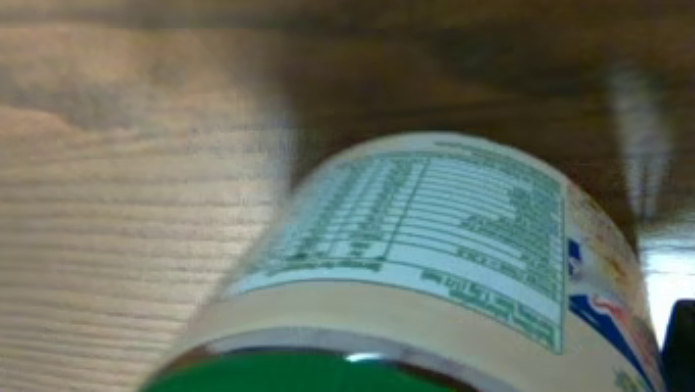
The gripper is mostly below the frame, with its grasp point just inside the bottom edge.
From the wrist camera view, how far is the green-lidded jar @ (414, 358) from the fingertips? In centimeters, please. The gap is 3.6 centimeters.
